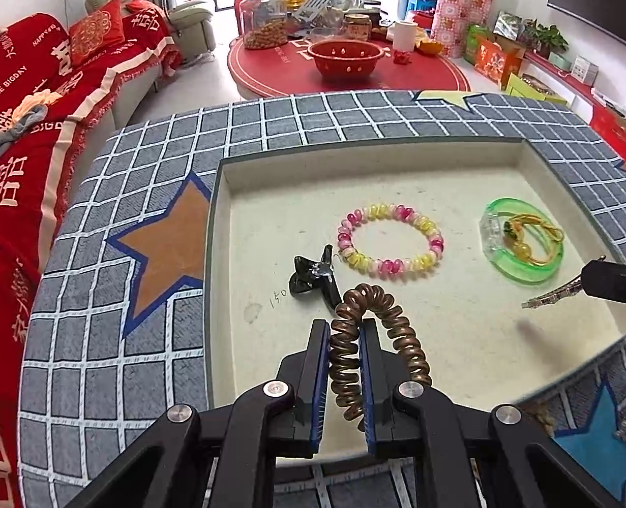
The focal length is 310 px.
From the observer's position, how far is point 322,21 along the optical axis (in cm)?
90.9

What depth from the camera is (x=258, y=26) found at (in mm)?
912

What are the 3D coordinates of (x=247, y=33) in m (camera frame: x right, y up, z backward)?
(-0.250, 0.759, -0.880)

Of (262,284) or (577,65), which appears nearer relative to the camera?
(262,284)

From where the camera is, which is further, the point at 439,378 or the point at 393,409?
the point at 439,378

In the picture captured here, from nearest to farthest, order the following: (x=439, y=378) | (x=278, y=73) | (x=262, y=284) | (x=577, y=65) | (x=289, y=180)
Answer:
(x=439, y=378) → (x=262, y=284) → (x=289, y=180) → (x=278, y=73) → (x=577, y=65)

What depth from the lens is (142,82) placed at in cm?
134.6

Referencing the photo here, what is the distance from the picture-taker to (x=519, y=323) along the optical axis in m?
0.169

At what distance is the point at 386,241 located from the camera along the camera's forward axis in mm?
214

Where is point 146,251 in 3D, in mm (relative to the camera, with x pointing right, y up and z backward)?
(-134, 2, -226)

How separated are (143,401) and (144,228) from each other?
14.4 cm

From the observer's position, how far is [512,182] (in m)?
0.254

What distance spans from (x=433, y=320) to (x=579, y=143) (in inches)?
15.57

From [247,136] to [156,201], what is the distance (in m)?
0.119

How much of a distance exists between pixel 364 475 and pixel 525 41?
106.68 inches

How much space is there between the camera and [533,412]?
0.435 feet

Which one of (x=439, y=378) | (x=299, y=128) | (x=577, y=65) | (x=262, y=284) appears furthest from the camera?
(x=577, y=65)

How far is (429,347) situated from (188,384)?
0.143m

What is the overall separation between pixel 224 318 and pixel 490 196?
234 mm

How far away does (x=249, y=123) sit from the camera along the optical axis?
0.335 meters

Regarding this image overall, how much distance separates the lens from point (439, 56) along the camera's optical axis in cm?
81.2

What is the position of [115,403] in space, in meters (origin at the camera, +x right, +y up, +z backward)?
(-0.129, -0.095, -0.156)

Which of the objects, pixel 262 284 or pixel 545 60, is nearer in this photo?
pixel 262 284
